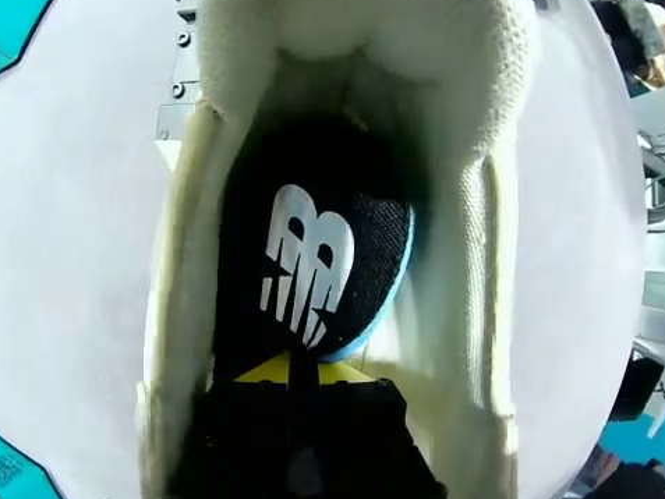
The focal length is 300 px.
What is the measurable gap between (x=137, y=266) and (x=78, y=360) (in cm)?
8.4

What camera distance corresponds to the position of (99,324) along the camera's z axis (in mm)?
124

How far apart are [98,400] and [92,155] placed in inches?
5.97

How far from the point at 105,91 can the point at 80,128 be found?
0.027 meters

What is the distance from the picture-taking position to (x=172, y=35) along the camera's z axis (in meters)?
0.121

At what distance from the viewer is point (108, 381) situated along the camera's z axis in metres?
0.126

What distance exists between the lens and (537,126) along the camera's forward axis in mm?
149

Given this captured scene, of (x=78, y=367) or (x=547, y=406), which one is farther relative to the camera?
(x=547, y=406)

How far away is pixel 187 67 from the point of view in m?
0.080

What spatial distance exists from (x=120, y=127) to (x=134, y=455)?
0.208 meters

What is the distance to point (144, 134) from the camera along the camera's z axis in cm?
12.3

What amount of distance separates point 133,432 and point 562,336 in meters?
0.300

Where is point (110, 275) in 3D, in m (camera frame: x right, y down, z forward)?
(-0.118, 0.014, 0.125)

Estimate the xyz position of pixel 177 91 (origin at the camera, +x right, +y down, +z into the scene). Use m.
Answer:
(-0.053, -0.055, 0.082)

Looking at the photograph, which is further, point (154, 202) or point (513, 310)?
point (513, 310)

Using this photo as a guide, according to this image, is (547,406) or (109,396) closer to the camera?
(109,396)

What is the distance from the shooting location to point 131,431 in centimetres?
12.8

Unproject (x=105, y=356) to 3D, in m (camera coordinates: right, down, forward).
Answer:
(-0.130, 0.063, 0.125)

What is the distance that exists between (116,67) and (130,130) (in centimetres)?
5.2

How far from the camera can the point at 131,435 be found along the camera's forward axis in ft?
0.419

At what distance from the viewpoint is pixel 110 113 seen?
0.119 metres
